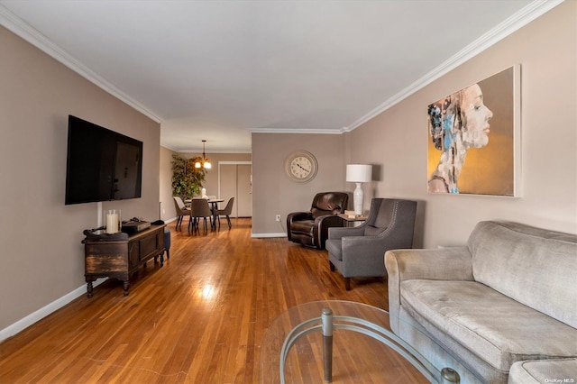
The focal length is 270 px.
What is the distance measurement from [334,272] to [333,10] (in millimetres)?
2822

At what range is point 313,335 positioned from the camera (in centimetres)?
155

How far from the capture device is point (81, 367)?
1678mm

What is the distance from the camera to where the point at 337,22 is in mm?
1976

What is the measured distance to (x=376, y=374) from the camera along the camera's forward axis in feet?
4.66

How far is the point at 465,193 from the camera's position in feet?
8.07

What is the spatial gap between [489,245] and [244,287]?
7.49 ft

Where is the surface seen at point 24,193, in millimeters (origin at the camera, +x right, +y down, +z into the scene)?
(-2035, 10, 2109)

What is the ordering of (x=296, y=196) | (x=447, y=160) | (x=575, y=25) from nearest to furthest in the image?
1. (x=575, y=25)
2. (x=447, y=160)
3. (x=296, y=196)

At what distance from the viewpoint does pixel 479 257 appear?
190 centimetres

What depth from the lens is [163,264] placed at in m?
3.85

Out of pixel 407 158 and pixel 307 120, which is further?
pixel 307 120

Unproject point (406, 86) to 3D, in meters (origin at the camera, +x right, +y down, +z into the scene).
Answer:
(1.41, -1.26, 3.28)

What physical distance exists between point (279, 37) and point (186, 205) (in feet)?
19.9

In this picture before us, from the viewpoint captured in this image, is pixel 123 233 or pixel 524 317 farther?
pixel 123 233

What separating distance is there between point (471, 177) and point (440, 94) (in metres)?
0.99

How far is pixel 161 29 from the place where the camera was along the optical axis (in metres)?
2.03

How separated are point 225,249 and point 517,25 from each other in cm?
451

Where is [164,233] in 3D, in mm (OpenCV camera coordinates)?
(-1791, 606, 3949)

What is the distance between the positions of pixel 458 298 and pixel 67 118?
11.2 feet

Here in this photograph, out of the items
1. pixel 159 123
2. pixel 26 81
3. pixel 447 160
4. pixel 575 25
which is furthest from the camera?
pixel 159 123

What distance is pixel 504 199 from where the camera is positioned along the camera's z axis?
2.12m

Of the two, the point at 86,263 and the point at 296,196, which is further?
the point at 296,196
